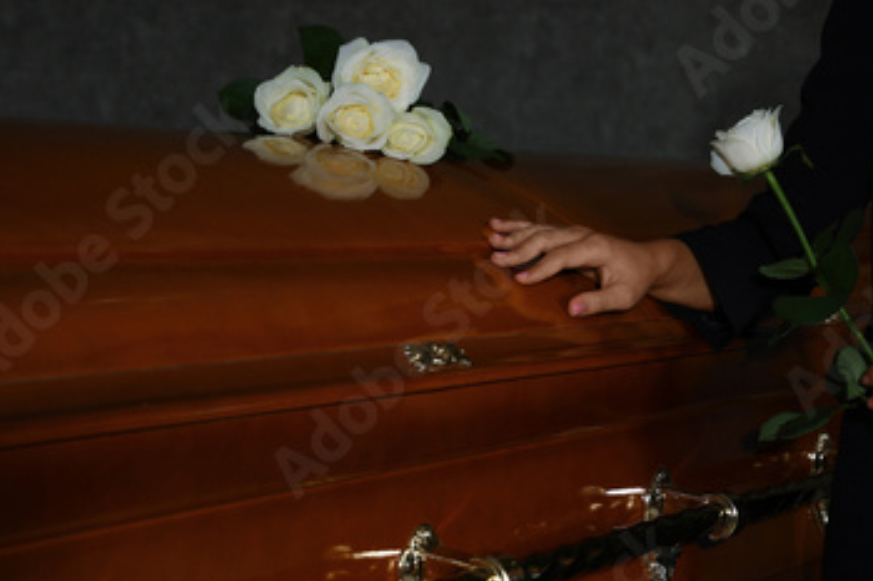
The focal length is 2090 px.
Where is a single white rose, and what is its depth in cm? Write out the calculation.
Location: (382, 71)
Edge pixels: (337, 58), (425, 81)
Size in pixels = √((425 - 337)² + (81 - 58)²) = 91 px
True size ≈ 7.5 cm
Distance from the camera = focal length × true size / size in pixels = 2090 × 7.5 / 91 = 172.3 cm
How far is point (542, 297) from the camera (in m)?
1.54
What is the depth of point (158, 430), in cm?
119.8
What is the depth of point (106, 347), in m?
1.24
